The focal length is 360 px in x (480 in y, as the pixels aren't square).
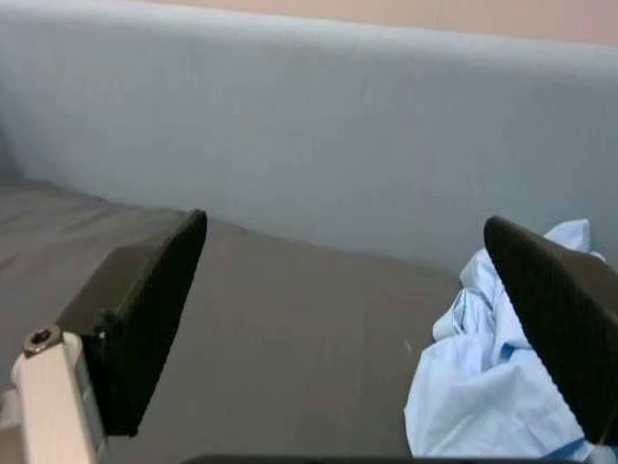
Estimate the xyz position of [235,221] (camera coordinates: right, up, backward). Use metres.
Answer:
(-0.183, 0.019, -0.884)

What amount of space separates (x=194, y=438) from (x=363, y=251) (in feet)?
1.70

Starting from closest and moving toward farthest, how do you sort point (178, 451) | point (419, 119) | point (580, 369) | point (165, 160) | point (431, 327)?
point (580, 369) < point (178, 451) < point (431, 327) < point (419, 119) < point (165, 160)

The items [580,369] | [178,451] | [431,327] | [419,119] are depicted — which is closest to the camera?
[580,369]

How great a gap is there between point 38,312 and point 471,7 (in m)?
0.89

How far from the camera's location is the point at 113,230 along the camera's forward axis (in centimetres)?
72.5

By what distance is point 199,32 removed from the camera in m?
0.78

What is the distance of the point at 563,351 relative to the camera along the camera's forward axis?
0.10 metres

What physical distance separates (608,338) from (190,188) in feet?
2.92

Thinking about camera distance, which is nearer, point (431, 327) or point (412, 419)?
point (412, 419)

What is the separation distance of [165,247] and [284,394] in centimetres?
38.3

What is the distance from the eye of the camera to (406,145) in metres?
0.75

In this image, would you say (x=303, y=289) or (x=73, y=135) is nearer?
(x=303, y=289)

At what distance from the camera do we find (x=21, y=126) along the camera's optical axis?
37.56 inches

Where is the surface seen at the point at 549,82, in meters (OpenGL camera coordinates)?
(0.459, 0.213, -0.661)

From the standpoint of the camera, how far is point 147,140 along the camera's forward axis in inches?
34.51

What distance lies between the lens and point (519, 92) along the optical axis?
67.5cm

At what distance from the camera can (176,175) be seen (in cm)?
88.5

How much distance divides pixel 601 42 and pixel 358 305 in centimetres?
65.5

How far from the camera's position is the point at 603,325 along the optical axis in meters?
0.08

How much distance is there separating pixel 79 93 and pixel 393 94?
76.5 cm

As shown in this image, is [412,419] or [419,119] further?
[419,119]

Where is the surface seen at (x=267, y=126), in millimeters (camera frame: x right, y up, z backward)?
(-94, 178, -802)
